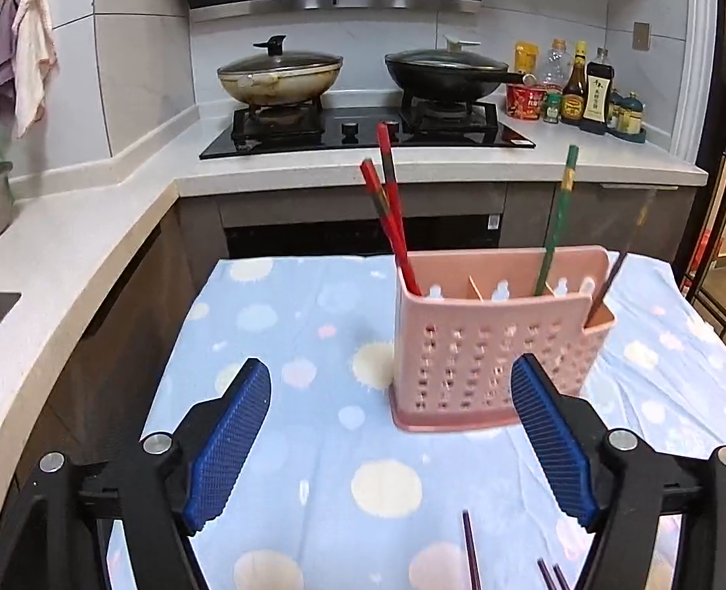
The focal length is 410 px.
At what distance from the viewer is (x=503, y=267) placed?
31.3cm

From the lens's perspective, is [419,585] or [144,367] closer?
[419,585]

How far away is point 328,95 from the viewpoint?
1155 millimetres

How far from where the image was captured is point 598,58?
0.883 metres

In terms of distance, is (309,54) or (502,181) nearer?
(502,181)

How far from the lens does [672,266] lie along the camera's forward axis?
0.971 meters

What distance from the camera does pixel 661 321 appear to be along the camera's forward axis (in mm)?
432

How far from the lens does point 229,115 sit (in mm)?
1157

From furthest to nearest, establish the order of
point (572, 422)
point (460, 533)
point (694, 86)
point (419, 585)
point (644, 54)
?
point (644, 54) → point (694, 86) → point (460, 533) → point (419, 585) → point (572, 422)

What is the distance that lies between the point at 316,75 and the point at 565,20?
0.938 meters

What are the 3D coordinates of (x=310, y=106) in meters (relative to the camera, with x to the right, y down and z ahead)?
(-0.140, -0.476, 0.945)

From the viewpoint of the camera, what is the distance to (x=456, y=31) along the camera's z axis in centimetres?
105.9

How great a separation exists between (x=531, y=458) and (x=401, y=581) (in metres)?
0.152

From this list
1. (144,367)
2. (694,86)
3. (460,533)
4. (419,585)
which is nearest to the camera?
(419,585)

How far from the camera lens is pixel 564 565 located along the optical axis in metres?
0.223

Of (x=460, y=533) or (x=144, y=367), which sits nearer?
(x=460, y=533)

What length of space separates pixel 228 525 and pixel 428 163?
672mm

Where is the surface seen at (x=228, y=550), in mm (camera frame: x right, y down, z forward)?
(-101, 192, 245)

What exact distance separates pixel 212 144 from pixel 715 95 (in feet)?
4.394

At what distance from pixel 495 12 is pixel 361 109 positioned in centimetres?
56.3

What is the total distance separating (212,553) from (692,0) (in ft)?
4.750

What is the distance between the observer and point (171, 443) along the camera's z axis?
0.076m

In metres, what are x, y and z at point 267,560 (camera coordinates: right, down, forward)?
(-0.071, 0.194, 0.242)
